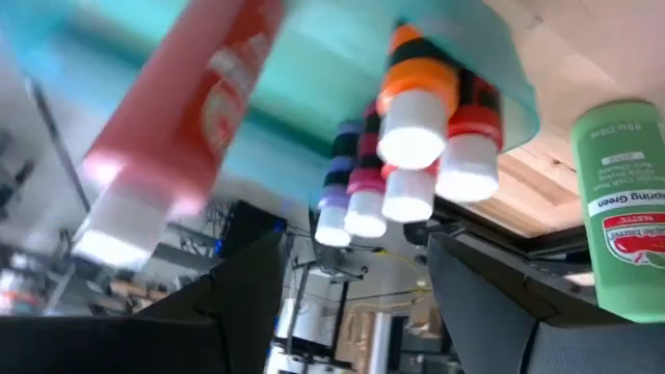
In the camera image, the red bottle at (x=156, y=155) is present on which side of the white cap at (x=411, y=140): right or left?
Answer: left
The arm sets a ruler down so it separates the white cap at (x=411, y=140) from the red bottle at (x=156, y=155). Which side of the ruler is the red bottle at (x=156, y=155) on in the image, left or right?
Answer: left
